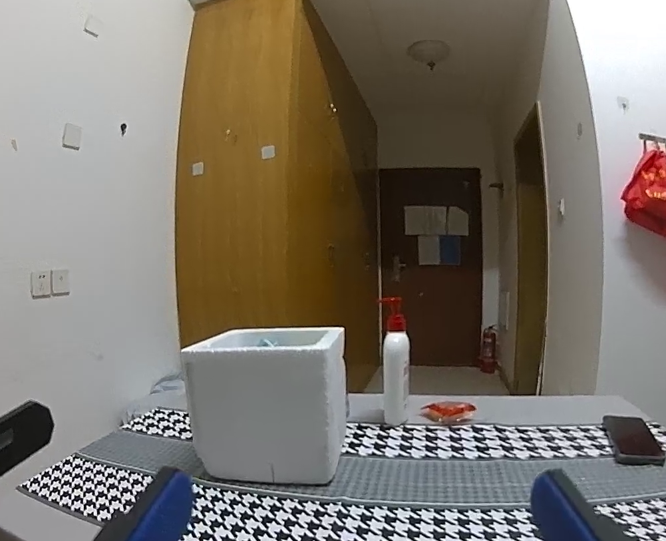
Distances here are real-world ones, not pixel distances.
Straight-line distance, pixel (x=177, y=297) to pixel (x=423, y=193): 2.9 m.
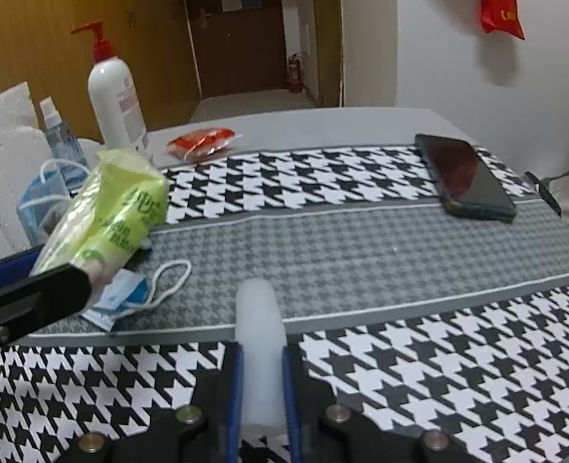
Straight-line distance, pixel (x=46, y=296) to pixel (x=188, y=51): 3.7 m.
